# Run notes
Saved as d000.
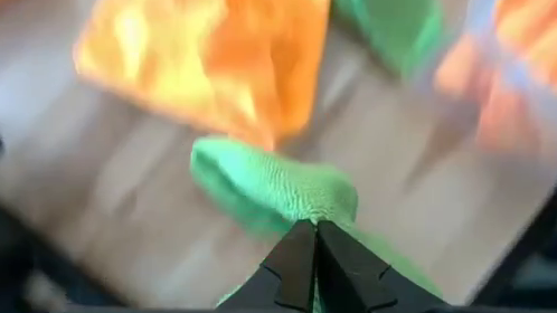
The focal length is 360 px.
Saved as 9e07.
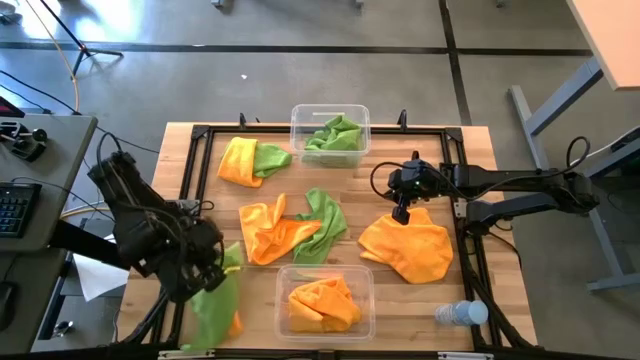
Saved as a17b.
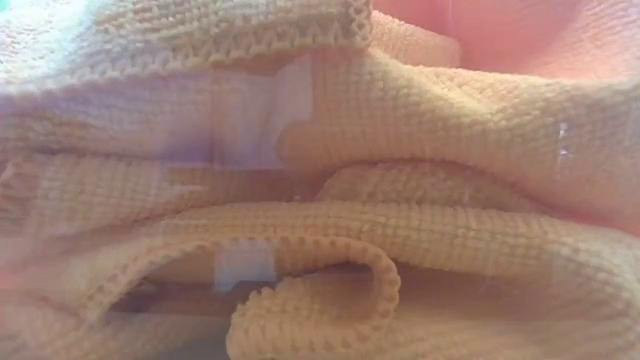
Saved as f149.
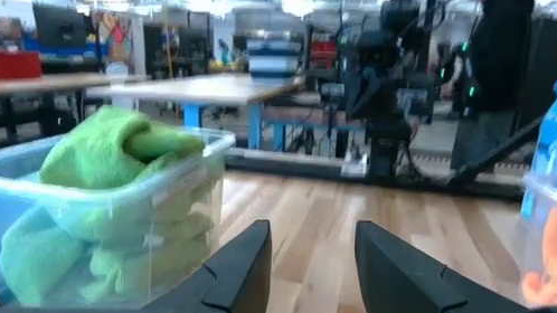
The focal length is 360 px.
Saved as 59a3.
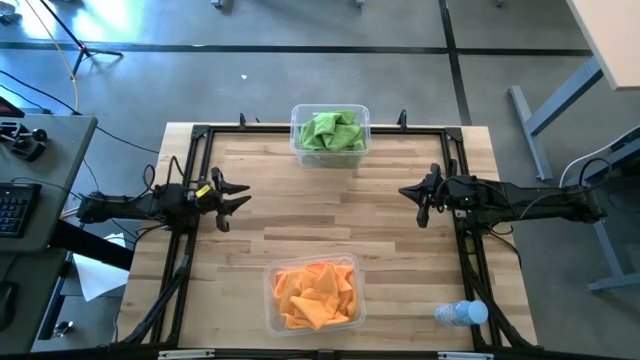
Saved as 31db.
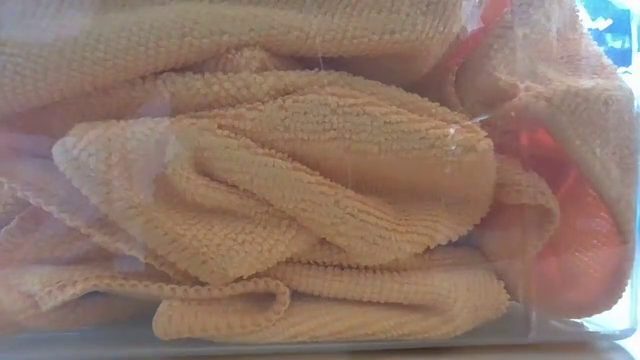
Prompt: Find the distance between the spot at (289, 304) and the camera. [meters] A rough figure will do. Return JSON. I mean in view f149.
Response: {"value_m": 0.37}

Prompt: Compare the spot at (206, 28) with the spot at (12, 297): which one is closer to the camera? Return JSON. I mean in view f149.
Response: {"value": "spot at (12, 297)"}

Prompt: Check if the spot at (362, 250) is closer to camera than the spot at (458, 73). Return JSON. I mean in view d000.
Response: {"value": true}

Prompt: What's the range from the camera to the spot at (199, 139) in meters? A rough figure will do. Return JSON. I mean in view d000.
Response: {"value_m": 0.34}

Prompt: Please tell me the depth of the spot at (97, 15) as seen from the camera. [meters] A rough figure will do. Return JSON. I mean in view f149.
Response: {"value_m": 4.35}

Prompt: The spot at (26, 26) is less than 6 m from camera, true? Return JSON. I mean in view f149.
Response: {"value": true}

